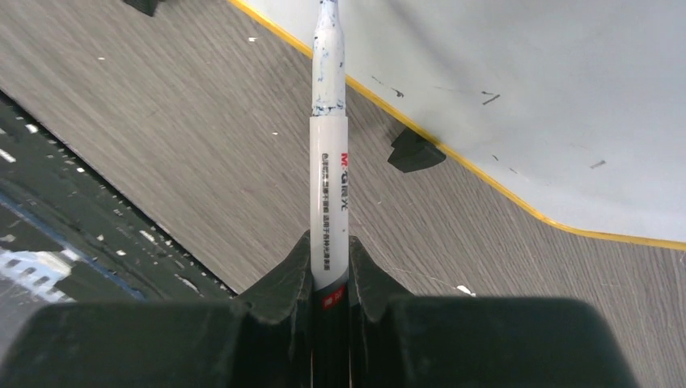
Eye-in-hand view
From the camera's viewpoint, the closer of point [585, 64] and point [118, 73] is point [585, 64].
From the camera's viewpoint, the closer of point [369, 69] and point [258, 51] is point [369, 69].
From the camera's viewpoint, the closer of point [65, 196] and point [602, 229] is point [602, 229].
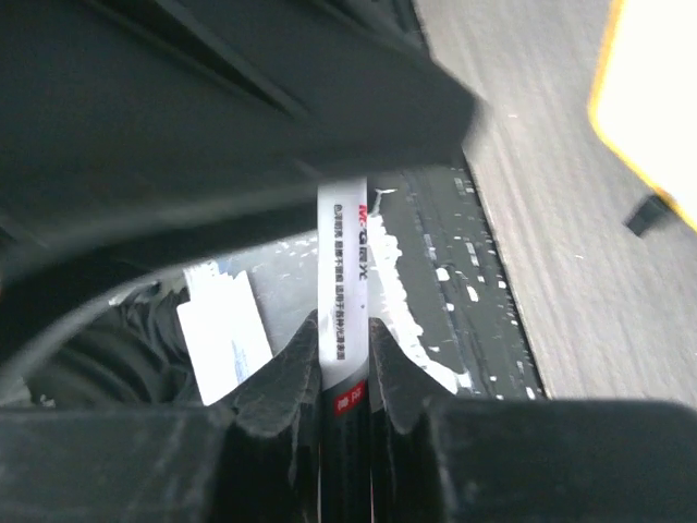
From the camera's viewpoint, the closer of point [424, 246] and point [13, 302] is point [13, 302].
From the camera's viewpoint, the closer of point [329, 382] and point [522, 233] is point [329, 382].
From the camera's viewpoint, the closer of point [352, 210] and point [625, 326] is point [352, 210].
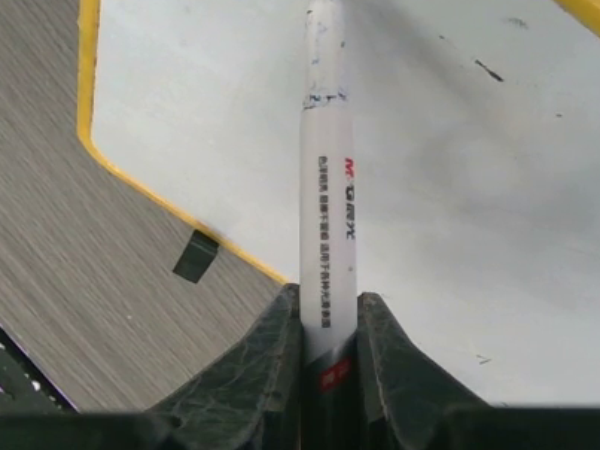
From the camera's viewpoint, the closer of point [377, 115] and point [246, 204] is point [377, 115].
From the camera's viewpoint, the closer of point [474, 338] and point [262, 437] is point [262, 437].
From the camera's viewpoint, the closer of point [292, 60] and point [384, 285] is point [292, 60].
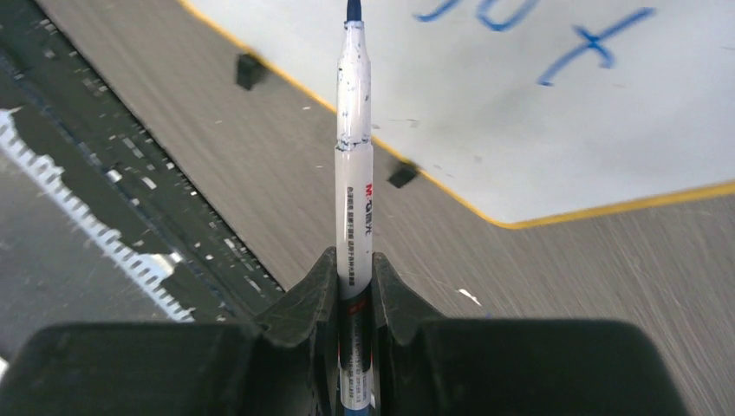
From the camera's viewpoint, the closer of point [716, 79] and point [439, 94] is point [716, 79].
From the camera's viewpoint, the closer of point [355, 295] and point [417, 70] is point [355, 295].
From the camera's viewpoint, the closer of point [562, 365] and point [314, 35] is point [562, 365].
